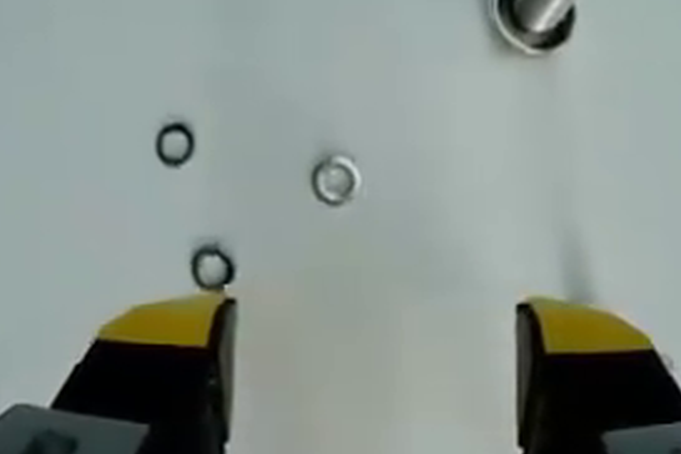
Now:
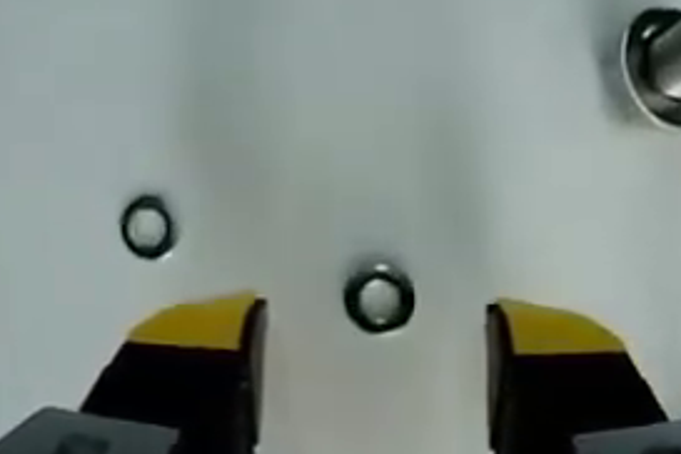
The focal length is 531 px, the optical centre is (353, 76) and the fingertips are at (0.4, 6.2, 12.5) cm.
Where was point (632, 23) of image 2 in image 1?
out of view
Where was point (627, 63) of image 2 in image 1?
[498, 7]
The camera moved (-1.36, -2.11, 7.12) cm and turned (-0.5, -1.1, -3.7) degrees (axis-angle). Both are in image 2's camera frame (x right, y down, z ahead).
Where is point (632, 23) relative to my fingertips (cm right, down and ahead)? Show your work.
In image 1: out of view, so can't triangulate
Estimated depth ~ 13.5 cm
Right of the camera ~ 7.9 cm
Down from the camera ~ -1.5 cm
Offset = (right, down, depth) - fingertips = (7.9, -1.5, 13.5) - (0.4, 6.2, 12.5) = (7.5, -7.7, 1.0) cm
Is that point where the fingertips would close? no
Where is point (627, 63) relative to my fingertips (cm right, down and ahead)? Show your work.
In image 1: (498, 7)
Lens distortion: too large to triangulate
Estimated depth ~ 13.2 cm
Right of the camera ~ 7.5 cm
Down from the camera ~ -0.3 cm
Offset = (right, down, depth) - fingertips = (7.5, -0.3, 13.2) - (0.4, 6.2, 12.5) = (7.1, -6.5, 0.7) cm
Is that point where the fingertips would close? no
